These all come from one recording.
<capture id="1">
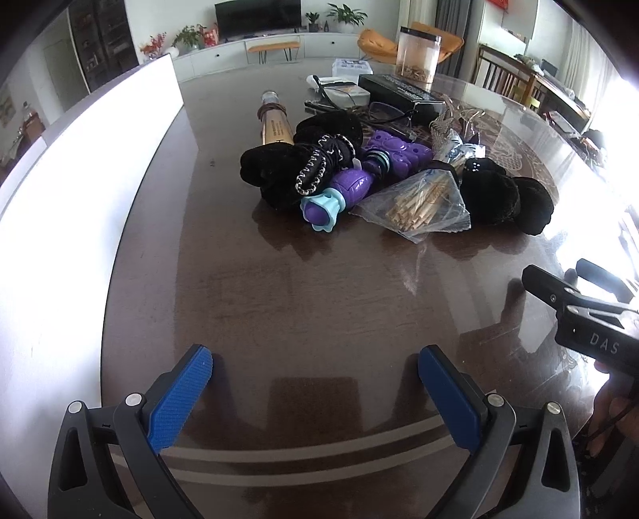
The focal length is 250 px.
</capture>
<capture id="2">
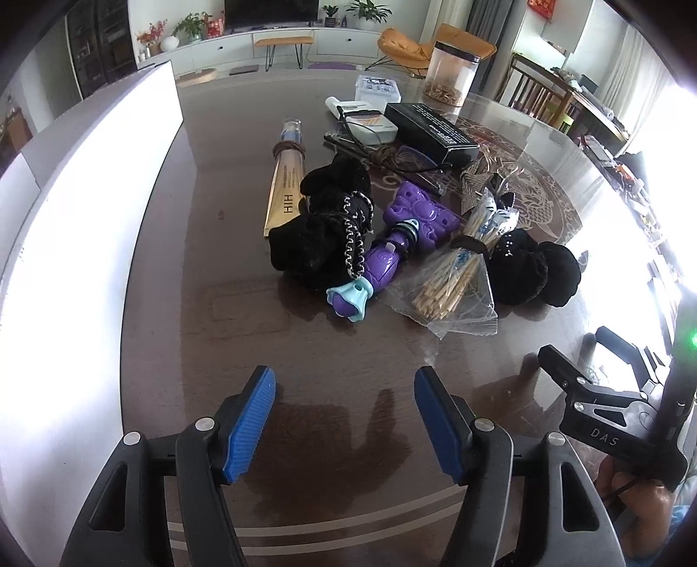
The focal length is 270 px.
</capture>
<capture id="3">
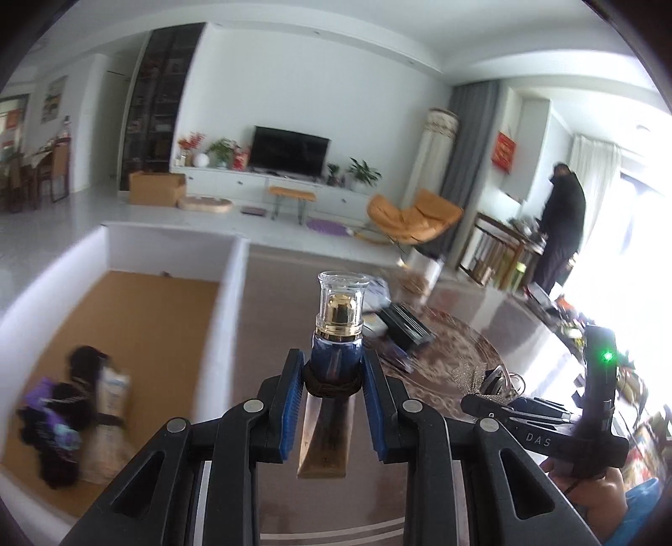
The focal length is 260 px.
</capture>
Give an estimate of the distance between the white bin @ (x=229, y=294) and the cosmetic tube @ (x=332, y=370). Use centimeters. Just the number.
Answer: 25.0
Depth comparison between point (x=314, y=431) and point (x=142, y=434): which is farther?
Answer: point (x=142, y=434)
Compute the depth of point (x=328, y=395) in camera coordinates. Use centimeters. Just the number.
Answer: 10.1
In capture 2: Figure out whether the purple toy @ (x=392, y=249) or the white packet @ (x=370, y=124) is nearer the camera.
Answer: purple toy
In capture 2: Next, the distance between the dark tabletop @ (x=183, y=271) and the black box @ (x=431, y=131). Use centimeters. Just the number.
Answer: 25.4
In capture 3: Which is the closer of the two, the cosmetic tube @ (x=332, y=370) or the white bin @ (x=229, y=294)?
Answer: cosmetic tube
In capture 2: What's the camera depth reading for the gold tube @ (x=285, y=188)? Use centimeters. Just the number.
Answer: 18.6
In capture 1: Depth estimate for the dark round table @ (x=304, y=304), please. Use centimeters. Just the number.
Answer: 12.5
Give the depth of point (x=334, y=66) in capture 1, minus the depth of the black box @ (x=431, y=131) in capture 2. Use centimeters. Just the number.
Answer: 4.1
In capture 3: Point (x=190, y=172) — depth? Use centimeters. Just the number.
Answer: 245.0
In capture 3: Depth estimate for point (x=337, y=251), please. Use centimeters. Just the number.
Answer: 222.2
